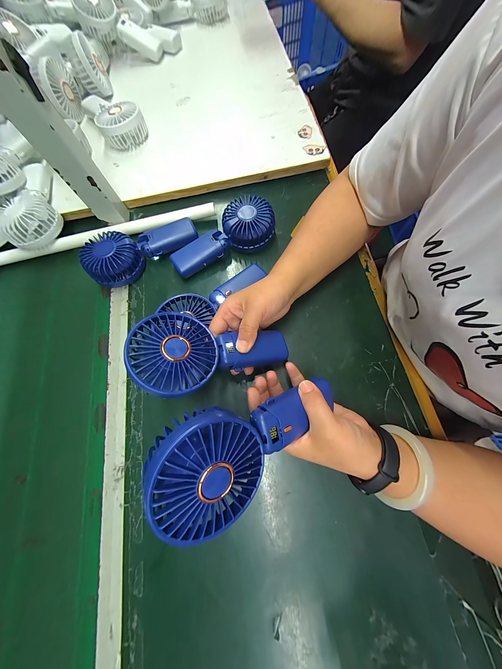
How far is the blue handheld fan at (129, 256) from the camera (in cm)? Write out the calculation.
Opposite edges: (79, 259), (197, 237)
True size ≈ 19.8 cm
Size in the image = √((197 − 79)² + (259 − 237)²) = 120 px
Focal length ≈ 220 px
Depth = focal length × true size ÷ size in the image = 220 × 19.8 ÷ 120 = 36.3 cm
